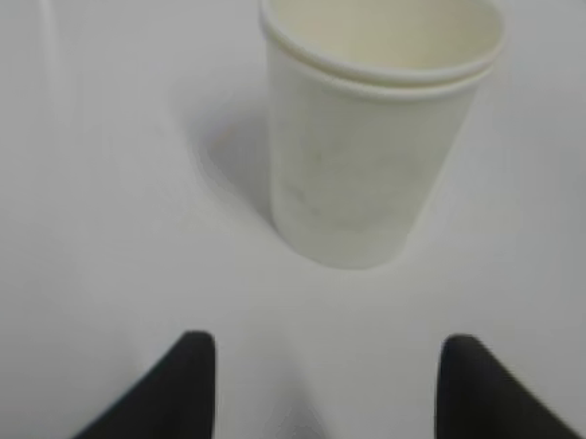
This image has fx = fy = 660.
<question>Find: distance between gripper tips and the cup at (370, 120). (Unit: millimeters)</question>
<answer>73 millimeters</answer>
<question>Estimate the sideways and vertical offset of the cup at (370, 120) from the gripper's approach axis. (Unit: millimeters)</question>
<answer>right 10 millimeters, up 28 millimeters</answer>
